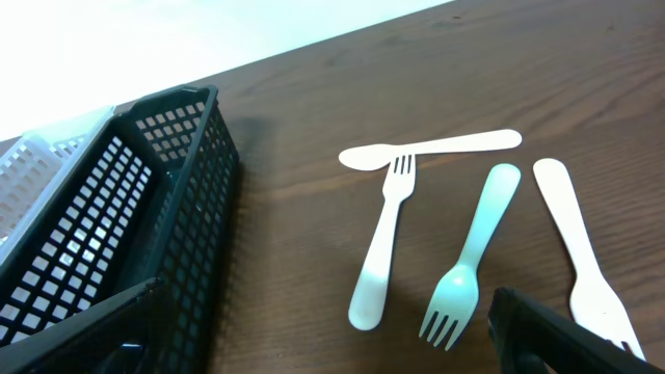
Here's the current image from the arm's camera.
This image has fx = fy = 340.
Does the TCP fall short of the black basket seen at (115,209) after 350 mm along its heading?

no

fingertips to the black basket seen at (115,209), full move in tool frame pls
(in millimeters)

208 mm left, 84 mm down, 211 mm forward

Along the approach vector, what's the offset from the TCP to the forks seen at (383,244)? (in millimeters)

146 mm

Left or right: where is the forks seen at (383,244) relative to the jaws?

right

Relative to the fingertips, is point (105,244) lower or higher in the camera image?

higher

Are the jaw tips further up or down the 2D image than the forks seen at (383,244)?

down

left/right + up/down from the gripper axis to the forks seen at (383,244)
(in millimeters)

41 mm right, 78 mm down

